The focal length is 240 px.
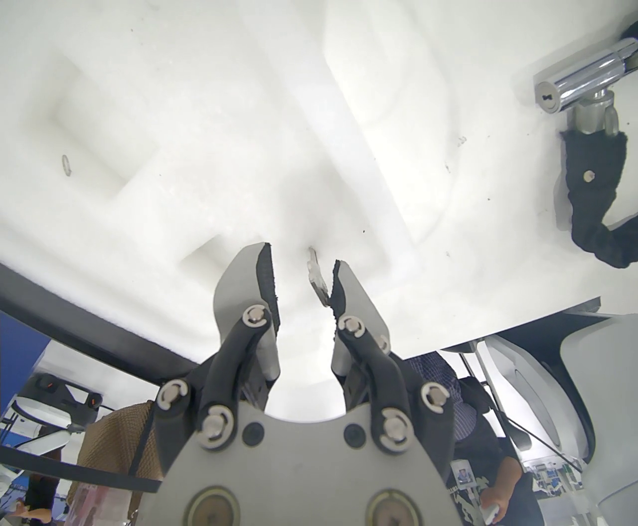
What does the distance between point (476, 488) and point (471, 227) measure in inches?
51.84

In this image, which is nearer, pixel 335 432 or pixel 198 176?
pixel 335 432

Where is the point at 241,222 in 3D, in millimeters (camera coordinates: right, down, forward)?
(-33, -23, 123)

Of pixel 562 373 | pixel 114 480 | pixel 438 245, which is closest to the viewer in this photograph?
pixel 438 245

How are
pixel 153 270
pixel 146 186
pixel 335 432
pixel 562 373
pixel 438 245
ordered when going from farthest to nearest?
pixel 562 373
pixel 438 245
pixel 153 270
pixel 146 186
pixel 335 432

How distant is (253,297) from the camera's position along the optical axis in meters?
0.10

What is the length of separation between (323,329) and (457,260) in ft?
0.46

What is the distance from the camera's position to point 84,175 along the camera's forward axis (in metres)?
0.10

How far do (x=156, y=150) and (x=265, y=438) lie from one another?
113 mm

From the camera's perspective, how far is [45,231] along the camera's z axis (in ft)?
0.39

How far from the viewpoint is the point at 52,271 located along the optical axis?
13.0 cm

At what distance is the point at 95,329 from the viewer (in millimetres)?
656

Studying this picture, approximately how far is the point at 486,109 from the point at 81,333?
0.98 metres

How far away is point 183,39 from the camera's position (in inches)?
2.80

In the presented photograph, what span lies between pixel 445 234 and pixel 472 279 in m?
0.07

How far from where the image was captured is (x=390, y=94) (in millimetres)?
115

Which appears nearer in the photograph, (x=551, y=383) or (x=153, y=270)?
(x=153, y=270)

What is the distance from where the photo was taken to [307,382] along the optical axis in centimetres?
34.0

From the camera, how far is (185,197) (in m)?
0.11

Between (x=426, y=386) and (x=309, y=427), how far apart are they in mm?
38

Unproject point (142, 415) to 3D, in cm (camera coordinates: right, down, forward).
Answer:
(-67.6, 62.0, 94.8)

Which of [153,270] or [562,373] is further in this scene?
[562,373]

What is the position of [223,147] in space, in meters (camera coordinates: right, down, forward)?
(-0.034, -0.049, 0.097)
